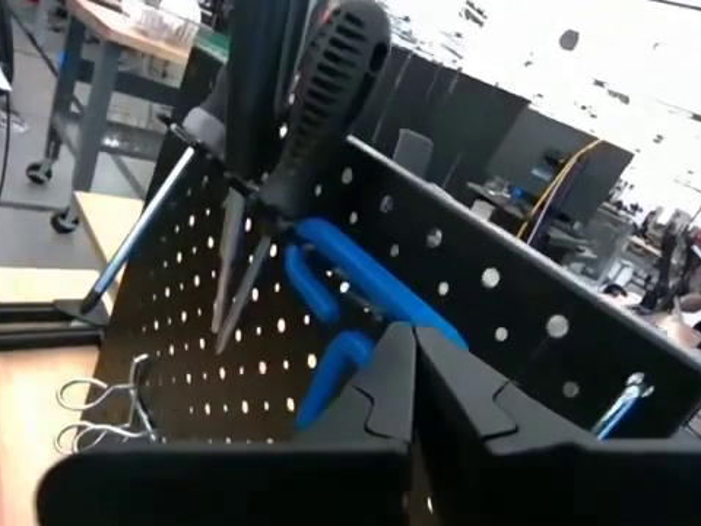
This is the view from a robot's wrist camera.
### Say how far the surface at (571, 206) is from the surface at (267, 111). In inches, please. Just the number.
98.1

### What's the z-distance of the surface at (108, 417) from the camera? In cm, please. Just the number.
33.8

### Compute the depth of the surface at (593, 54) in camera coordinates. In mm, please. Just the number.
3499

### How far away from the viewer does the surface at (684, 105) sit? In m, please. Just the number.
3.206

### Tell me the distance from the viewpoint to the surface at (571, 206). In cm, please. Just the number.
237.6

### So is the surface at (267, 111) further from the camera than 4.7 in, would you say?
yes

